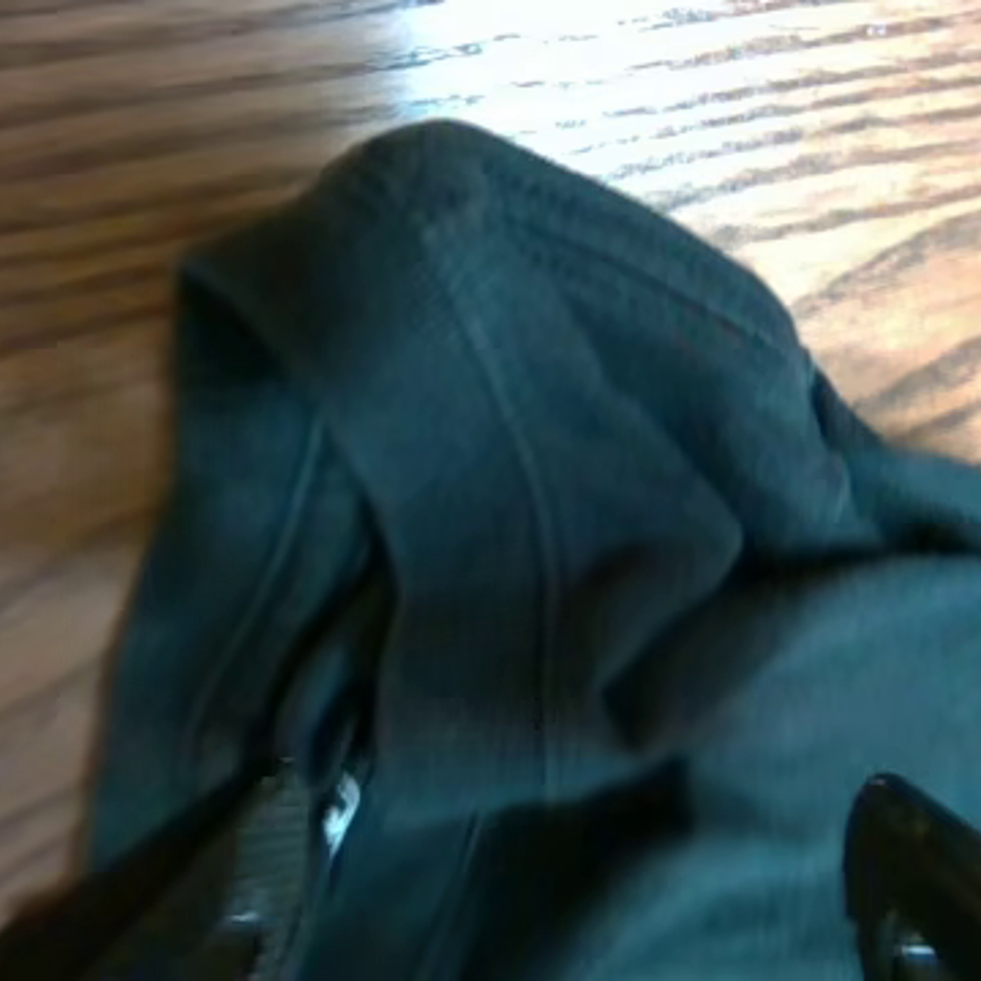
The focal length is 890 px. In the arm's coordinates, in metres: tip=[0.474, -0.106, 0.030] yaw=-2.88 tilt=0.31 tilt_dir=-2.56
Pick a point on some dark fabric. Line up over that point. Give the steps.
Dark fabric: pixel (565, 584)
Going straight down, the gripper lands at: (523, 685)
Offset right in the picture: about 0.006 m
Offset up in the picture: about 0.013 m
Picture right, in the arm's axes = (cos(yaw), sin(yaw)) = (cos(-2.88), sin(-2.88)) = (-0.966, -0.259)
Picture up, in the arm's axes = (-sin(yaw), cos(yaw)) = (0.259, -0.966)
Move = offset right * picture right + offset up * picture up = 0.006 * (-0.966, -0.259) + 0.013 * (0.259, -0.966) = (-0.002, -0.014) m
New position = tip + move = (0.474, -0.106) + (-0.002, -0.014) = (0.472, -0.120) m
Distance to move = sqrt((-0.002)^2 + (-0.014)^2) = 0.014 m
Lined up to begin with (within 0.02 m)? 0.014 < 0.02, so yes
